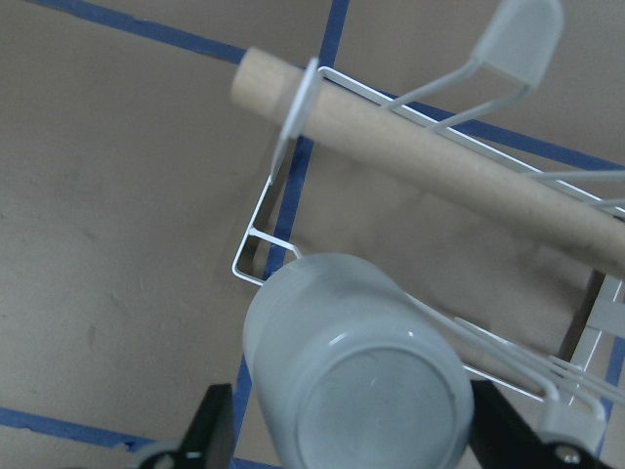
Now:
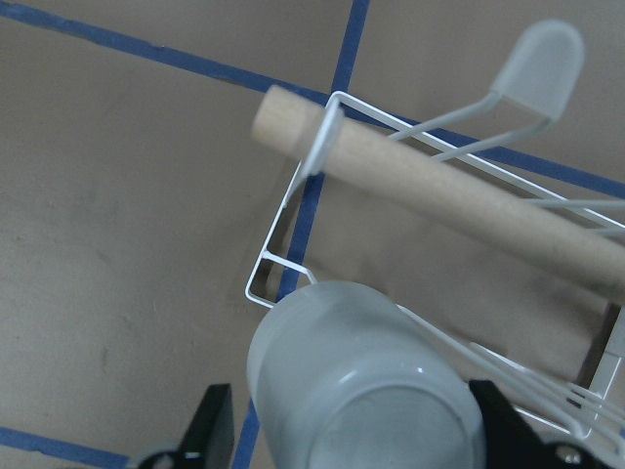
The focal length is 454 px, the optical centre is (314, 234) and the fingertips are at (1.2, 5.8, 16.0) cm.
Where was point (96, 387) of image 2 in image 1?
[84, 364]
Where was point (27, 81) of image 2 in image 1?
[8, 56]
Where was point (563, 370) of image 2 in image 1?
[546, 344]
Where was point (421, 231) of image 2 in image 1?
[406, 208]
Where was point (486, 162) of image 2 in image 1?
[469, 138]
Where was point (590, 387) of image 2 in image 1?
[571, 360]
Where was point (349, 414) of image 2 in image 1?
[336, 375]
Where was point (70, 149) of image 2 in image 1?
[53, 125]
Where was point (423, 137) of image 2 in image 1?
[406, 112]
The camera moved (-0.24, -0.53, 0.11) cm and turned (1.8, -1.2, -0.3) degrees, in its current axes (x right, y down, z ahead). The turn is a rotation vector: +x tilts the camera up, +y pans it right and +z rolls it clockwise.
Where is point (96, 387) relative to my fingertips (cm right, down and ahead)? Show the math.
Same point in image 1: (84, 364)
Lens distortion: small
Corrected for the turn = (84, 364) rotated by (-1.8, 1.2, 0.3) degrees = (93, 377)
Shift in y = 377 - 387 = -10 px
Pixels from centre = 377 - 234 = 143 px
Depth = (focal length * move down - pixels from centre * move ahead) / shift = (454 * (-0.53) - 143 * 0.11) / (-10) = (-240.62 - 15.73) / (-10) = -256.35 / (-10) = 25.6 cm
Right of the camera = (x - centre x) * depth / focal length = (96 - 314) * 25.6 / 454 = -12.3 cm
Down from the camera = (y - centre y) * depth / focal length = (387 - 234) * 25.6 / 454 = 8.6 cm
From the fingertips = (right, down, depth) - fingertips = (-12.3, 8.6, 25.6) - (1.2, 5.8, 16.0) = (-13.5, 2.8, 9.6) cm
Between the fingers? no
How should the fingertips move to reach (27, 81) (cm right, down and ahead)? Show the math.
Same point in image 1: (8, 56)
Lens distortion: small
Corrected for the turn = (8, 56) rotated by (-1.8, 1.2, 0.3) degrees = (26, 73)
Shift in y = 73 - 81 = -8 px, too small to triangulate
Depth: about 26.0 cm
Right of the camera = (x - centre x) * depth / focal length = (27 - 314) * 26.0 / 454 = -16.4 cm
Down from the camera = (y - centre y) * depth / focal length = (81 - 234) * 26.0 / 454 = -8.8 cm
From the fingertips = (right, down, depth) - fingertips = (-16.4, -8.8, 26.0) - (1.2, 5.8, 16.0) = (-17.6, -14.6, 10.0) cm
Between the fingers? no
